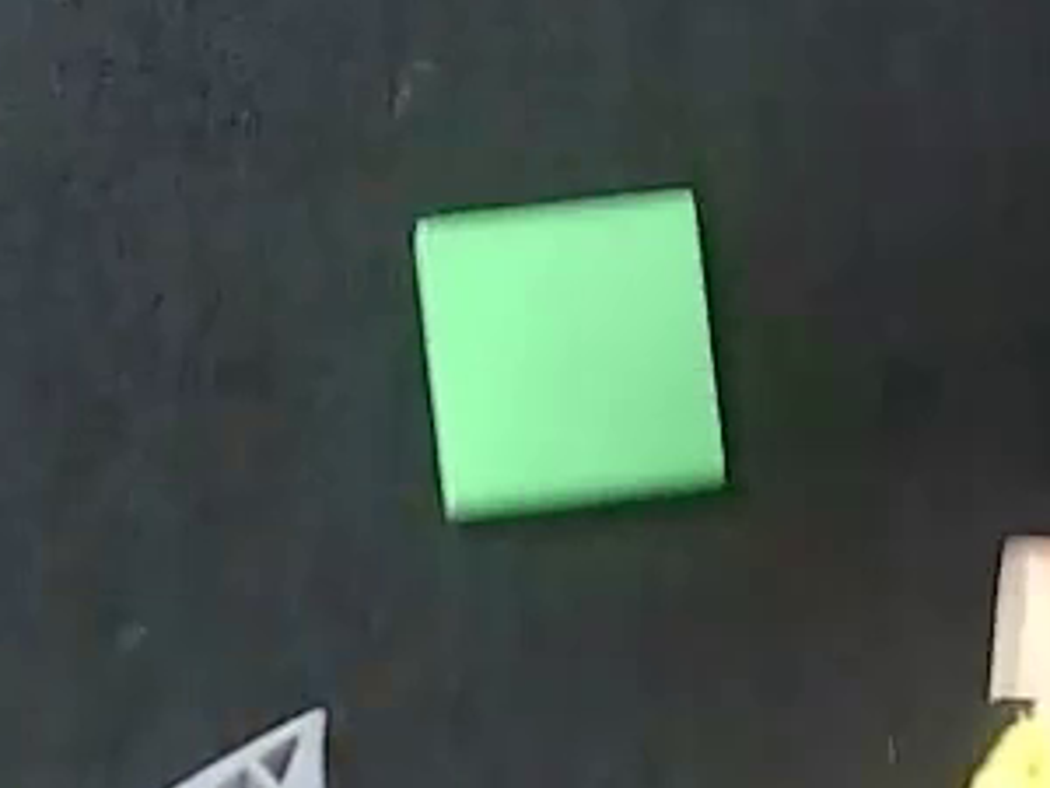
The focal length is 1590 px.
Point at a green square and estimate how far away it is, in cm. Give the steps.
Location: (568, 355)
Edges: (551, 203), (587, 509)
Apparent span = √((587 − 551)² + (509 − 203)²) = 308 px
Real span ≈ 3.9 cm
Distance from the camera = focal length × real span ÷ apparent span = 1590 × 3.9 ÷ 308 = 20.1 cm
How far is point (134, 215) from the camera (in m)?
0.20
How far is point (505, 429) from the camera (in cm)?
19.5
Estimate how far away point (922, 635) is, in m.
0.20
